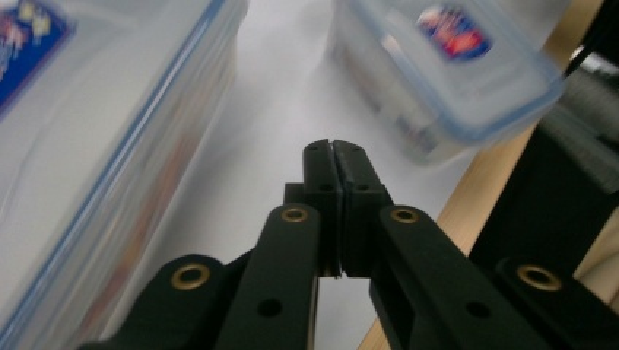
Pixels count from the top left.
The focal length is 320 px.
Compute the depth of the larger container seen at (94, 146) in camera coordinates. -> 16.2 cm
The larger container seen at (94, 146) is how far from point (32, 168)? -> 2.7 cm
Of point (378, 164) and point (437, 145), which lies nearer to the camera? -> point (437, 145)
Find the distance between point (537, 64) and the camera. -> 17.5 cm
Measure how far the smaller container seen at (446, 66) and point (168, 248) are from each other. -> 16.2 cm
